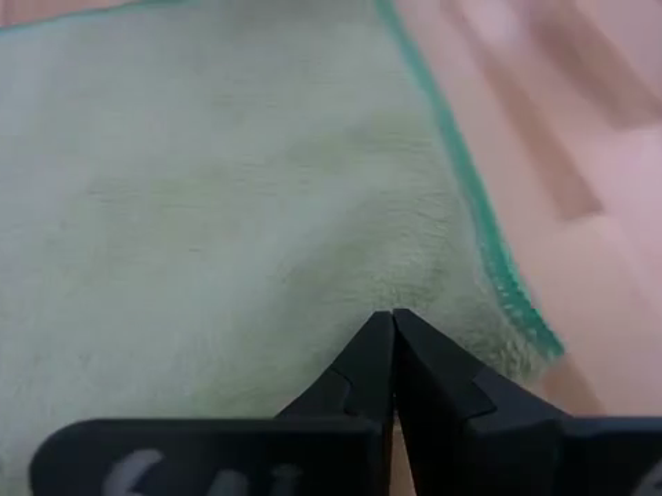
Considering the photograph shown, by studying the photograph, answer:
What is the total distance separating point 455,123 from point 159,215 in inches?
3.96

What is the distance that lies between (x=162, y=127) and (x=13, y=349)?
0.080 meters

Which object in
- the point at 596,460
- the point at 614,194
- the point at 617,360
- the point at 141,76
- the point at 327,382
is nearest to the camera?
the point at 596,460

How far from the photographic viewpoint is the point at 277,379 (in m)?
0.110

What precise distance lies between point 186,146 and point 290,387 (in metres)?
0.086

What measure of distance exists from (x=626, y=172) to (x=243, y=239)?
122mm

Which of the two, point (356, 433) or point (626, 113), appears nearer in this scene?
point (356, 433)

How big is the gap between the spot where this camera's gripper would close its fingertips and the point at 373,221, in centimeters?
3.7

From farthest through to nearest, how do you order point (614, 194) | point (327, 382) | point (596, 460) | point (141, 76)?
point (141, 76) > point (614, 194) > point (327, 382) > point (596, 460)

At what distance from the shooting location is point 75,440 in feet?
0.118

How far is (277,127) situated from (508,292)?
0.090 m

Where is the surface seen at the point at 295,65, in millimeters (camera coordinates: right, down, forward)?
(-13, -68, 167)

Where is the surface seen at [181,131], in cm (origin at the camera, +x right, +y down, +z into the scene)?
(-5.0, -3.9, 15.2)

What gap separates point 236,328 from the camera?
0.117m

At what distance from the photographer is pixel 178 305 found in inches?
4.75

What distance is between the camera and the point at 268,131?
15.1cm

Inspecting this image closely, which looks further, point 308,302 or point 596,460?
point 308,302

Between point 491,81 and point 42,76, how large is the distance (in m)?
0.164

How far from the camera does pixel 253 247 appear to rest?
12.9 cm

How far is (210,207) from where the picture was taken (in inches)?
5.35

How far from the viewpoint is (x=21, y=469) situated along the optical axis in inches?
4.01

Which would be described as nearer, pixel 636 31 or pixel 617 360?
pixel 617 360

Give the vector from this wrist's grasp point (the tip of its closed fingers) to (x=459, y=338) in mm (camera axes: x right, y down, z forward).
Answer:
(19, 3, 5)

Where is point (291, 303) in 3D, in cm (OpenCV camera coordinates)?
(-1.0, 1.5, 12.0)

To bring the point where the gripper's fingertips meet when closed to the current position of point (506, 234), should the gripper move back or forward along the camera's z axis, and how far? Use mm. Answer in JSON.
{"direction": "forward", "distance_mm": 20}

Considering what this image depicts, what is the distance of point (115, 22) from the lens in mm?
182

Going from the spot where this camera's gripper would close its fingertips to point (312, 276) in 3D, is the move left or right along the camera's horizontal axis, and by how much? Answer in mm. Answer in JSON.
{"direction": "left", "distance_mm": 19}
